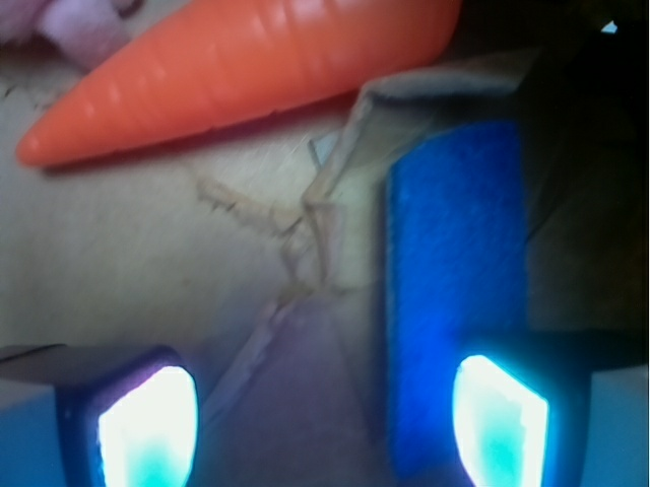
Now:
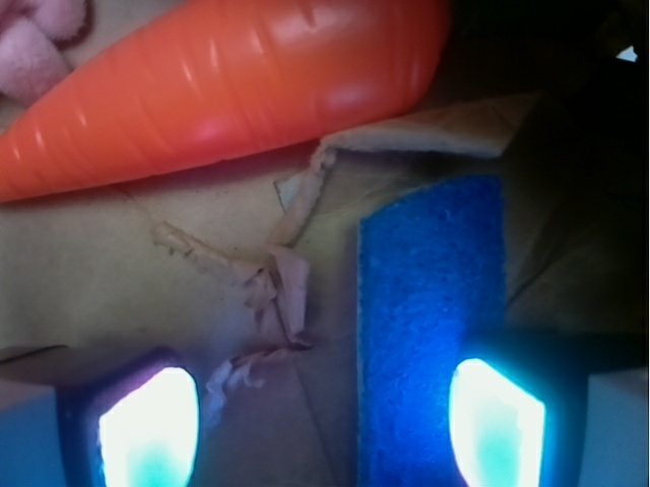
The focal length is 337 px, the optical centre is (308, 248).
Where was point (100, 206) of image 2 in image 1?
[147, 164]
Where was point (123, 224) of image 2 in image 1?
[170, 181]
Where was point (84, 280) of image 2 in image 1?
[131, 234]
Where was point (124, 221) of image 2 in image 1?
[171, 178]
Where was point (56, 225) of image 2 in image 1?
[104, 182]
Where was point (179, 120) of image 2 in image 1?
[243, 69]
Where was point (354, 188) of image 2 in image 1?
[383, 144]
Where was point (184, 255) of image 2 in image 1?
[227, 208]
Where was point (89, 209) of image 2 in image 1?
[138, 167]
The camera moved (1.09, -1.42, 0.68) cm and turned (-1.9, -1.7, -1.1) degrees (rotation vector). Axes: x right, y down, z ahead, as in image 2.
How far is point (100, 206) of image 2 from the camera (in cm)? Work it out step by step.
In image 1: (147, 164)
Lens distortion: too large to triangulate
Depth ≈ 7.3 cm
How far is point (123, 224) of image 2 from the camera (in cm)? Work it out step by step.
In image 1: (170, 181)
Lens distortion: small
Corrected for the turn = (170, 181) rotated by (1.9, 1.7, 1.1) degrees = (182, 168)
Shift in x = 182 - 123 = 59 px
Pixels from centre = 182 - 308 = -126 px
Depth = (focal length × move right - pixels from centre × move ahead) / shift = (337 × 1.09 - (-126) × 0.68) / 59 = (367.33 - (-85.68)) / 59 = 453.01 / 59 = 7.7 cm
